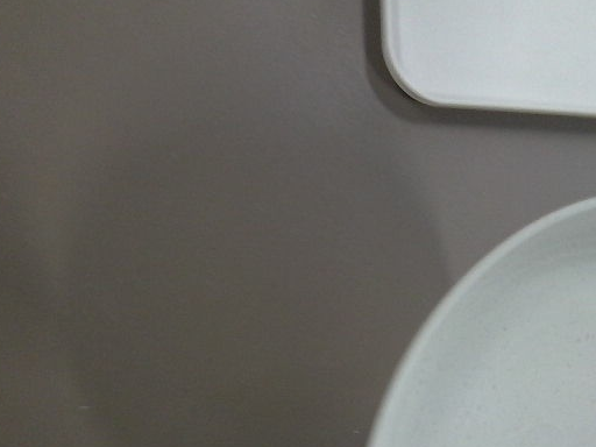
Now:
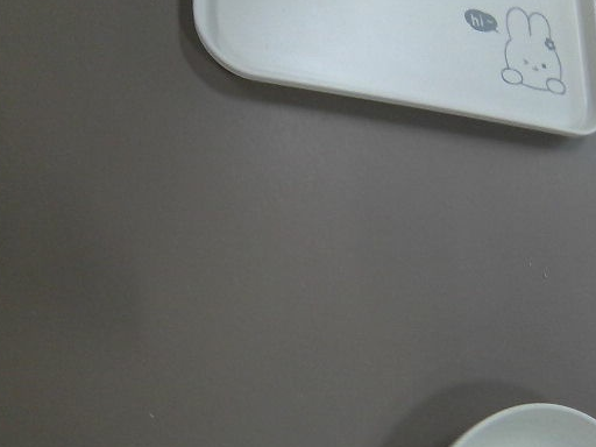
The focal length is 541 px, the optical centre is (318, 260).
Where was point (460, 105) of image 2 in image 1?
out of view
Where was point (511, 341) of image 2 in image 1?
out of view
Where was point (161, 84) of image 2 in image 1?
[357, 121]
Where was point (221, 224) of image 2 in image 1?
[419, 252]
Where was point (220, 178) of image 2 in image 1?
[415, 208]
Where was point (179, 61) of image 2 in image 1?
[371, 95]
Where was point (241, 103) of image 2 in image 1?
[427, 130]
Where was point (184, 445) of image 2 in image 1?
out of view
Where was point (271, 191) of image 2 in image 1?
[458, 216]
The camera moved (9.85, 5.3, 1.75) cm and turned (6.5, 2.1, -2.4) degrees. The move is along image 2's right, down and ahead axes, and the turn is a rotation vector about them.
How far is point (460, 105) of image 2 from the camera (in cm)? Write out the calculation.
Match in image 1: out of view, so can't triangulate
Depth ~ 36.7 cm
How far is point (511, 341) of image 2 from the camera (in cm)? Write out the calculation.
Match in image 1: out of view, so can't triangulate
Depth ~ 35.5 cm
